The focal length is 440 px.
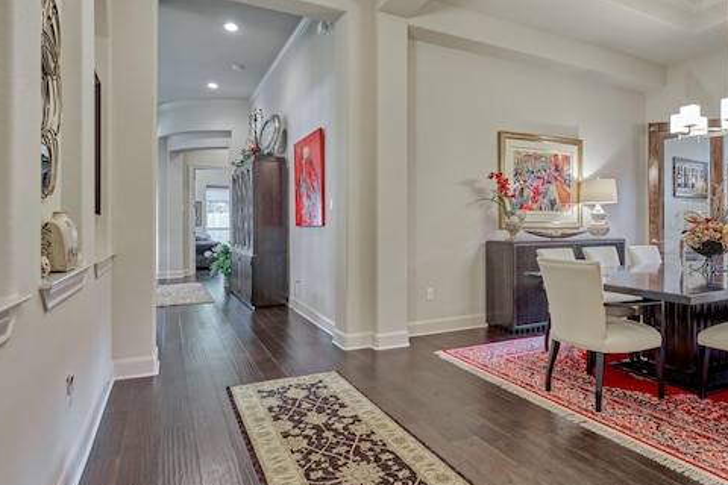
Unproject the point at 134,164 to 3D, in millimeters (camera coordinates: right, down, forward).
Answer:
(-1627, -563, 3266)

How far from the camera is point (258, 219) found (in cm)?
600

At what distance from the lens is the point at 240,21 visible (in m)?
4.95

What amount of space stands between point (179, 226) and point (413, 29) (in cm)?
741

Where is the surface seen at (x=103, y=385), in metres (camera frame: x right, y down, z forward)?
(-1.55, 0.85, 2.81)

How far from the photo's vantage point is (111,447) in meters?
2.27

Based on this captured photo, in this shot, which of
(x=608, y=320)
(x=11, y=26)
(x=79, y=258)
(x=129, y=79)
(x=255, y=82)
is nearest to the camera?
(x=11, y=26)

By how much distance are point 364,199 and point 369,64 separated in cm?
120

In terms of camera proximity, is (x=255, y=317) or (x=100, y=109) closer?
(x=100, y=109)

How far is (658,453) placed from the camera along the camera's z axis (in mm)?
2012

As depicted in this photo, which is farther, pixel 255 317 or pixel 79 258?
pixel 255 317

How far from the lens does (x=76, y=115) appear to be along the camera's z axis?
7.35 ft

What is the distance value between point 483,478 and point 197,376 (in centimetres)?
216

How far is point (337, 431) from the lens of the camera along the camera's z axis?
236 centimetres

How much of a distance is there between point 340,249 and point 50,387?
261 centimetres

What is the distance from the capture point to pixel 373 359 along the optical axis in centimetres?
360

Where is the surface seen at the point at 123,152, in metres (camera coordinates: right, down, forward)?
(-1.68, -0.64, 3.23)

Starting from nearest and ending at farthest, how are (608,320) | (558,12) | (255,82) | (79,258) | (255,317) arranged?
1. (79,258)
2. (608,320)
3. (558,12)
4. (255,317)
5. (255,82)

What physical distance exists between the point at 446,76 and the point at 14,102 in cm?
399

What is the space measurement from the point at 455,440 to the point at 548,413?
2.12 ft

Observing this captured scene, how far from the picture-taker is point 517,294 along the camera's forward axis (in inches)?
170

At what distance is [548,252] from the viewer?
3.94 metres
